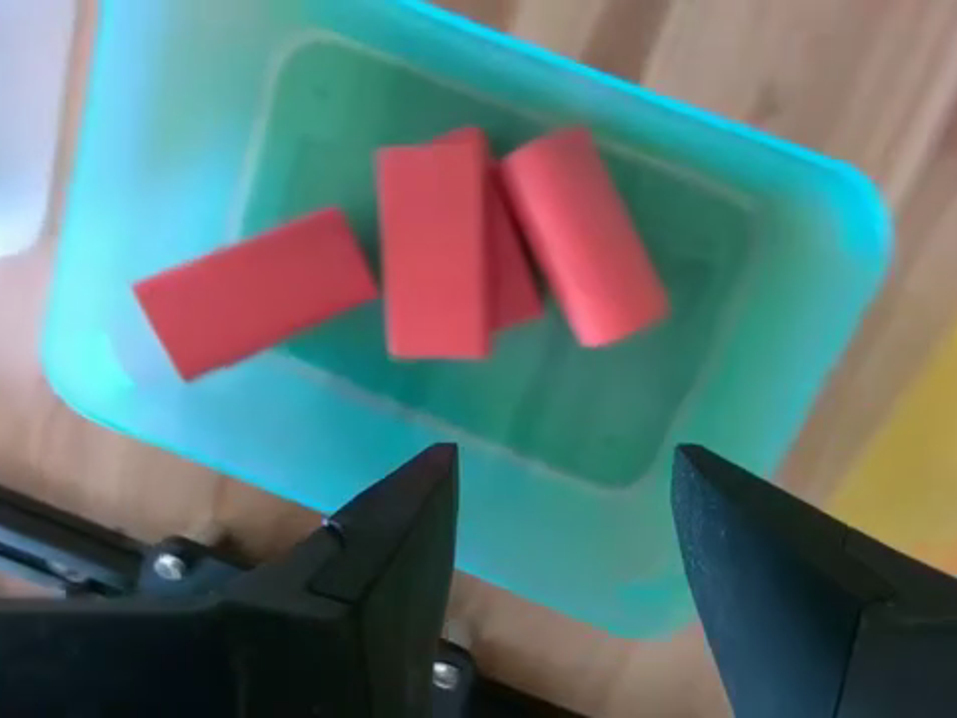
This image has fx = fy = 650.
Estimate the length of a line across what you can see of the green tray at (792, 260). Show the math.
True size ~ 18.5 cm
Edge pixels: (79, 146), (800, 426)
Apparent size = sqrt((800 - 79)**2 + (426 - 146)**2) = 773 px
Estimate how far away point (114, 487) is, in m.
0.257
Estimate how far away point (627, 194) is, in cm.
20.7
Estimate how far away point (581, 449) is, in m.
0.229
